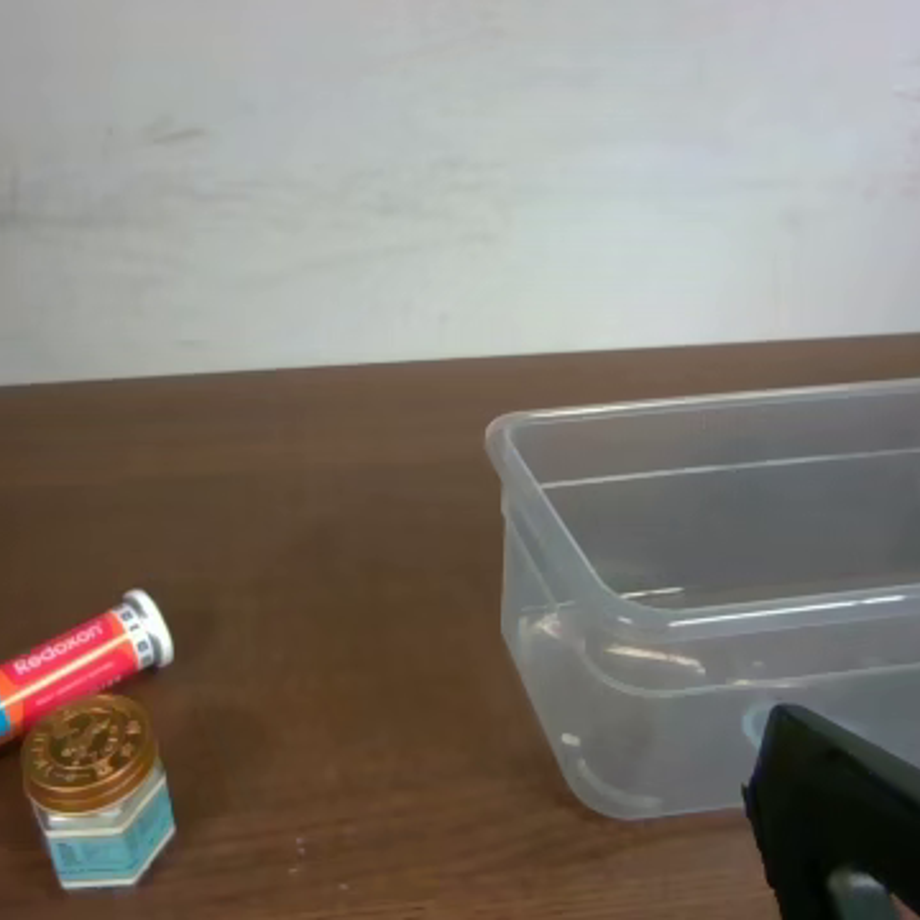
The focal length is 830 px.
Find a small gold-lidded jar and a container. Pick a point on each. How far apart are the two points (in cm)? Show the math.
Small gold-lidded jar: at (93, 775), depth ≈ 24.3 cm
Container: at (762, 537), depth ≈ 37.5 cm
Gap in the image plane ≈ 26.7 cm
Depth gap = 37.5 − 24.3 = 13.2 cm
Total distance = √(gap in the image plane² + depth gap²) = √(26.7² + 13.2²) = 29.8 cm
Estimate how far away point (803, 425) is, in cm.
34.8
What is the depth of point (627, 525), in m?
0.360
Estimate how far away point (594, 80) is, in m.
0.551
